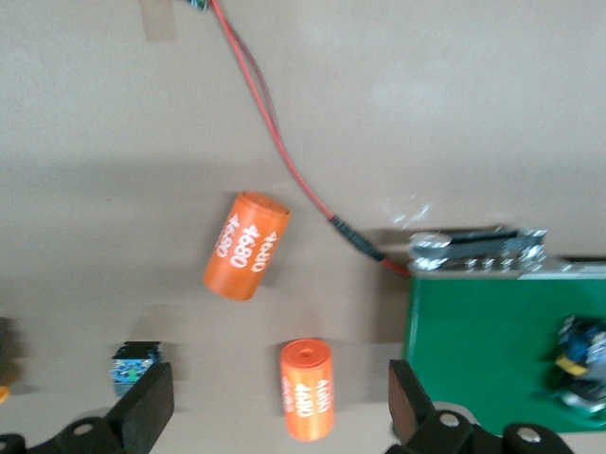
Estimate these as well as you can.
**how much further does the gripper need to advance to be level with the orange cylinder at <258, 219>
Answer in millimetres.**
116

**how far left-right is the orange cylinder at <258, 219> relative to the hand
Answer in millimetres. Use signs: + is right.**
-26

